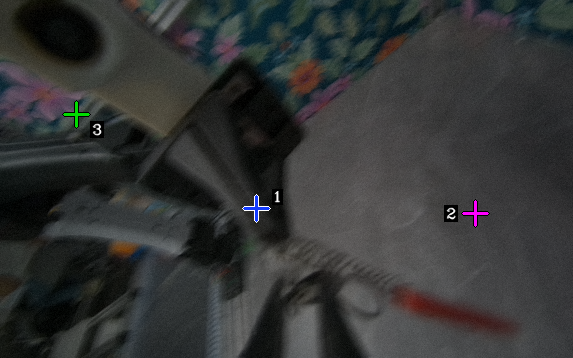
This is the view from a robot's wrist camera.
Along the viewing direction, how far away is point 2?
About 300 mm from the camera.
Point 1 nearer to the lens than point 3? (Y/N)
Y
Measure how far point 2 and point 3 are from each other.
I get 856 mm.
